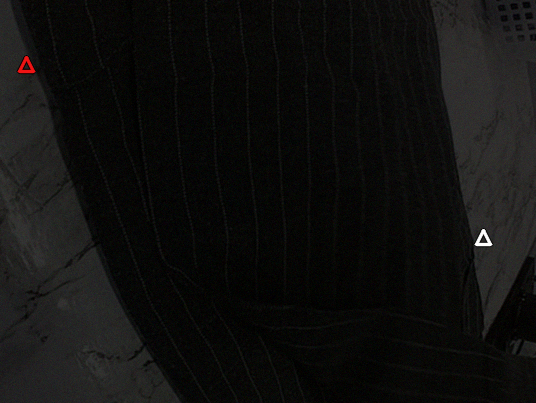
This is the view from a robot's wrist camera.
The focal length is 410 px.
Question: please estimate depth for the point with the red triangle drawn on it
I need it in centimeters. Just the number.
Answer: 10.4

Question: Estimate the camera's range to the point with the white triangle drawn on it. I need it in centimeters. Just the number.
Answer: 34.3

